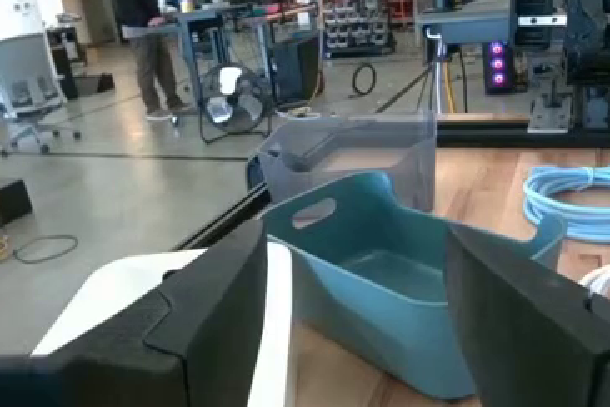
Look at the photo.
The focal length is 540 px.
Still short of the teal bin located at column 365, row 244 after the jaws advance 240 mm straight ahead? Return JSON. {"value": true}
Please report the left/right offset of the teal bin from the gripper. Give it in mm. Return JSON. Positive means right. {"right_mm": 42}
